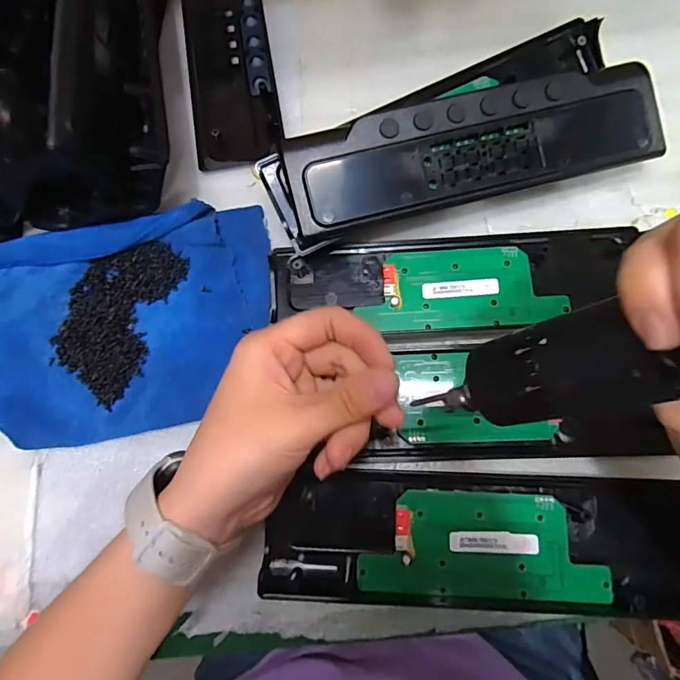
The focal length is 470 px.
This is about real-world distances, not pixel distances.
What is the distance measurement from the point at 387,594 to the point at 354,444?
10.5 centimetres

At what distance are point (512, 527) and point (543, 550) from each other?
0.063 feet

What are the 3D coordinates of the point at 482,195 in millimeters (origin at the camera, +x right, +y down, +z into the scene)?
(90, -92, 290)

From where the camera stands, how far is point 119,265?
325 millimetres

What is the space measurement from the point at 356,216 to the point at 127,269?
167mm

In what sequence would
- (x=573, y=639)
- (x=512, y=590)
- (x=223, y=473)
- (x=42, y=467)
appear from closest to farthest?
(x=223, y=473) → (x=512, y=590) → (x=42, y=467) → (x=573, y=639)

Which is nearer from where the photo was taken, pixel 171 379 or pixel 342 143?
pixel 342 143

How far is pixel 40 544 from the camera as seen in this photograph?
0.297 m

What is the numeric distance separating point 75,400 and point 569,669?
0.474 metres

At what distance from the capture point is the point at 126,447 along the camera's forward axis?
0.314 metres

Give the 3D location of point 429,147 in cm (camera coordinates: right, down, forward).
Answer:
(5.5, -12.1, 28.2)

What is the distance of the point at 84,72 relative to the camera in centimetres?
25.9

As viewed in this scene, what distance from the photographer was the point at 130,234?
1.057ft

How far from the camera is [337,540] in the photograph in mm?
285

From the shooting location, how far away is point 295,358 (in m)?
0.236

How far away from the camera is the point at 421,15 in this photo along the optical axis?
364 mm

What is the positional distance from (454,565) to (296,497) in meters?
0.098

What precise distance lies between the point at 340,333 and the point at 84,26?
0.236 meters

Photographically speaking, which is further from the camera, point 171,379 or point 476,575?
point 171,379

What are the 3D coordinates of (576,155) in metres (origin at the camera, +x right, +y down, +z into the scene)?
(0.148, -0.117, 0.287)

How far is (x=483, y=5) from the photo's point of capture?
0.361 meters

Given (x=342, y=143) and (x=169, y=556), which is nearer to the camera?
(x=169, y=556)

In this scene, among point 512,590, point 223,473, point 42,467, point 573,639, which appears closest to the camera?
point 223,473
